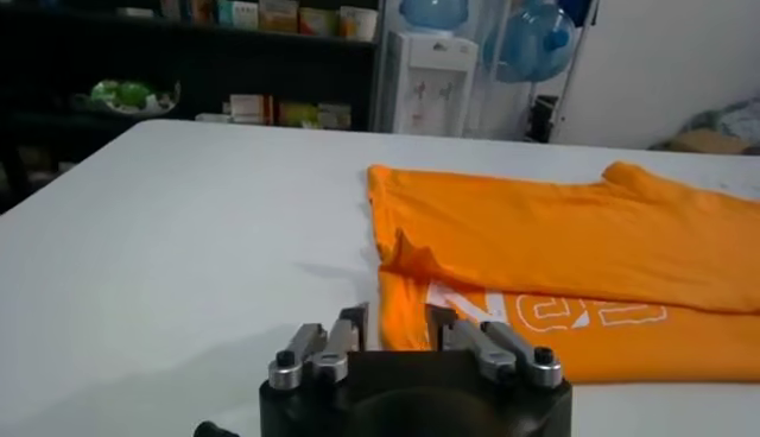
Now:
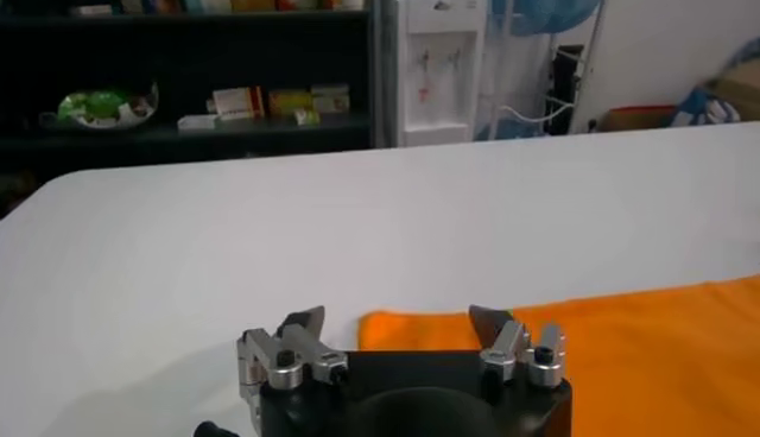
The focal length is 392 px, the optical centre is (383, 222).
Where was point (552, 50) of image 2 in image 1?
[532, 98]
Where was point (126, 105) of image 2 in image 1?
[152, 96]
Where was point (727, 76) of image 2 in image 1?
[679, 139]
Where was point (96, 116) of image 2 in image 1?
[123, 103]
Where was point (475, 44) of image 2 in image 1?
[465, 83]
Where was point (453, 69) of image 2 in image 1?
[444, 102]
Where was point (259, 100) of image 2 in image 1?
[270, 108]
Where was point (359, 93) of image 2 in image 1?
[360, 113]
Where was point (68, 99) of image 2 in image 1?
[101, 84]
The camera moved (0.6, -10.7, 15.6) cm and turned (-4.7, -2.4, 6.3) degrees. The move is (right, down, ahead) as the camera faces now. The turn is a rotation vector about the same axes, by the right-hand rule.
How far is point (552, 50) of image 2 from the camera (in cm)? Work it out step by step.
Same point in image 1: (532, 98)
Lens distortion: small
Without the rotation = (532, 98) rotated by (4.7, 2.4, -6.3) degrees = (539, 42)
Shift in x = 539 - 552 = -13 px
Pixels from centre = 539 - 383 = 156 px
Depth = (focal length * move right - pixels from centre * move ahead) / shift = (392 * 0.6 - 156 * 15.6) / (-13) = (235.2 - 2433.6) / (-13) = -2198.4 / (-13) = 169.1 cm
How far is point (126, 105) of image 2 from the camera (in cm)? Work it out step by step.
Same point in image 1: (152, 96)
Lens distortion: small
Without the rotation = (152, 96) rotated by (4.7, 2.4, -6.3) degrees = (154, 89)
Shift in x = 154 - 126 = 28 px
Pixels from centre = 154 - 383 = -229 px
Depth = (focal length * move right - pixels from centre * move ahead) / shift = (392 * 0.6 - (-229) * 15.6) / 28 = (235.2 - (-3572.4)) / 28 = 3807.6 / 28 = 136.0 cm
